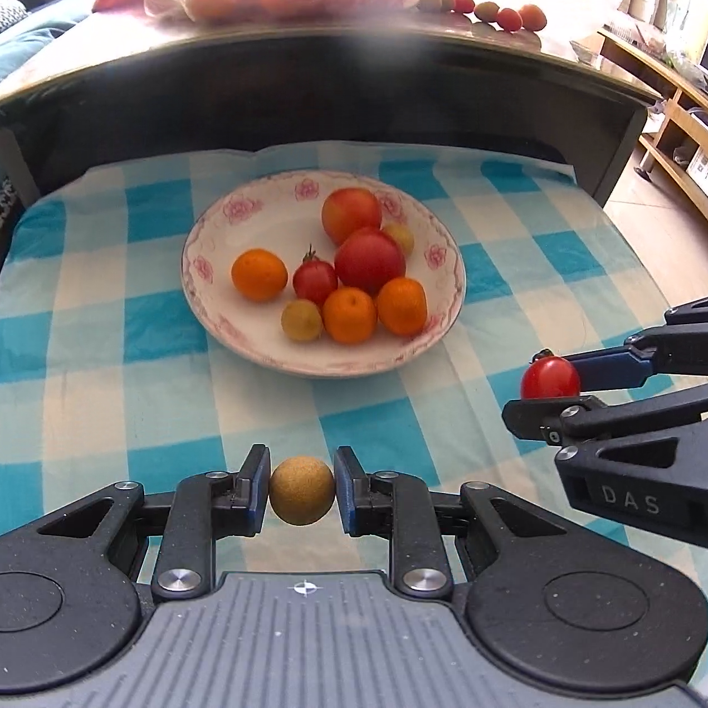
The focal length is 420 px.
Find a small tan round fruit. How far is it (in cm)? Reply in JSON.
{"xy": [302, 489], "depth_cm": 13.8}
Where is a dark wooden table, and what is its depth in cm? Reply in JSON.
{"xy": [306, 78], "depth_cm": 26.6}
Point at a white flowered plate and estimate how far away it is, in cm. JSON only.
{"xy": [216, 223], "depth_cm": 28.2}
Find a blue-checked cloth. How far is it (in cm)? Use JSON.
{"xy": [82, 330], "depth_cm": 26.0}
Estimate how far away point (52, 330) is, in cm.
25.7
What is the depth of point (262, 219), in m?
0.303
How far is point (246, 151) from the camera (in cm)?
31.7
